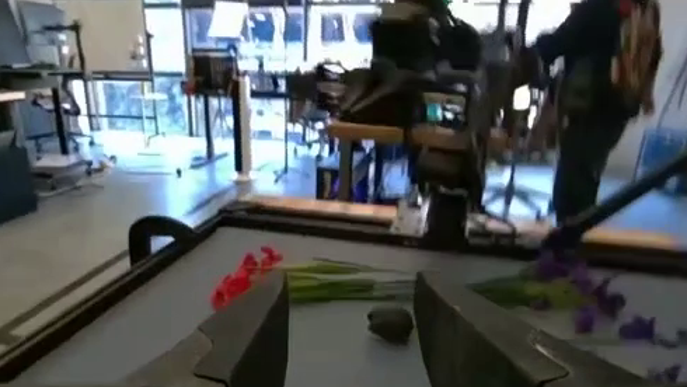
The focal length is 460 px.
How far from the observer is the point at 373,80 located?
0.469 metres

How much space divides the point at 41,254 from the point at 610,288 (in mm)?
2688

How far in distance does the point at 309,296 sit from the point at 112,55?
15.827 feet

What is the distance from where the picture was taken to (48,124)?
3859mm

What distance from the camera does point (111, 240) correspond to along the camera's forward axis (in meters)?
2.594

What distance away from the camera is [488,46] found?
554 mm

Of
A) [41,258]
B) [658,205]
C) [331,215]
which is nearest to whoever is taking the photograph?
[331,215]

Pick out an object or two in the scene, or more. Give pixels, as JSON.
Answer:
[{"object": "person", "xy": [600, 70]}]

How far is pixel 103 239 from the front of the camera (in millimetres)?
2589

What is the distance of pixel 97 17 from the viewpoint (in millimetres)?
4384

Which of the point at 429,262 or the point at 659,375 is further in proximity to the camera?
the point at 429,262

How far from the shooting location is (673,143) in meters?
4.437

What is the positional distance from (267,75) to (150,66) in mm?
1394

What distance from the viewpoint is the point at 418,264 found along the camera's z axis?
2.072 ft

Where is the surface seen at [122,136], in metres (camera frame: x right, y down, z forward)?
(-2.284, -0.588, 4.551)

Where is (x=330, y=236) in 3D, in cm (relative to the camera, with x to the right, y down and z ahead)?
(-2.2, 6.8, 71.3)

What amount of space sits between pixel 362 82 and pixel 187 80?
387.5 centimetres

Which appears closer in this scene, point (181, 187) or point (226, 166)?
point (181, 187)
